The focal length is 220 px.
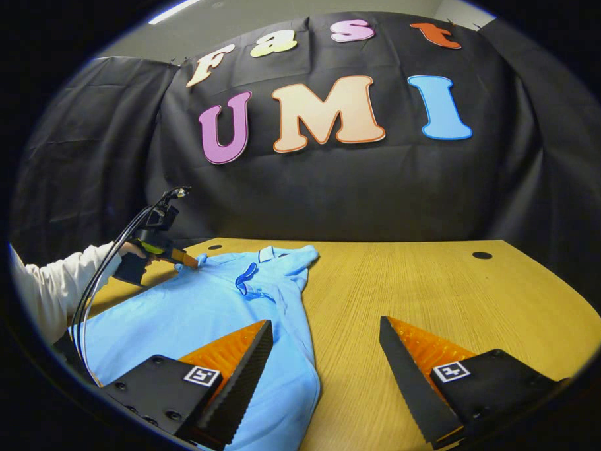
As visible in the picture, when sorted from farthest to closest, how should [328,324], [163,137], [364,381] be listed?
[163,137], [328,324], [364,381]

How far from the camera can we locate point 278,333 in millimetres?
249

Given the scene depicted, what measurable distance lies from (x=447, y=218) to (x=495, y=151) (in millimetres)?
312

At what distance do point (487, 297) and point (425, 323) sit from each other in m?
0.137

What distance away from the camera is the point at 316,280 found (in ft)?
1.354

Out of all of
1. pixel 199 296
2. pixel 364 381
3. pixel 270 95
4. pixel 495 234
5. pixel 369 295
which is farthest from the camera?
pixel 270 95

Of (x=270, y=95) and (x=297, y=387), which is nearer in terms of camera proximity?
(x=297, y=387)

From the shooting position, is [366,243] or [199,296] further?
[366,243]

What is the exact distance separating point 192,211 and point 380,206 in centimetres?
77.8

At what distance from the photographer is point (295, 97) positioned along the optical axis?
0.604 meters

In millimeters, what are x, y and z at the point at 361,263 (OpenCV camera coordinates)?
(144, 101, 474)

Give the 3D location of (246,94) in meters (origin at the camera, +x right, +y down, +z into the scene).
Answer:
(-0.227, -0.567, 0.641)

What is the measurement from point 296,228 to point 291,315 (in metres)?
0.477

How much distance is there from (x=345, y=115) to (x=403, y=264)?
52.3 cm

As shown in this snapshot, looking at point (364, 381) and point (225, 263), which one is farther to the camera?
point (225, 263)

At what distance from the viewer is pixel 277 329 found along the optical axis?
25.9 cm

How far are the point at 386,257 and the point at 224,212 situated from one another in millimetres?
644

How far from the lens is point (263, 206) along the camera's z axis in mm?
754

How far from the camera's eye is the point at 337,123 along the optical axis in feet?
1.905

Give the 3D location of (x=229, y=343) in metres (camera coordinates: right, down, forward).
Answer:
(-0.045, 0.079, 0.103)

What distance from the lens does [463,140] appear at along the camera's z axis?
0.437 m

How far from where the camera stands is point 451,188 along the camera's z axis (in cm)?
49.2

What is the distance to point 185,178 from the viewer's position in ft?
2.730
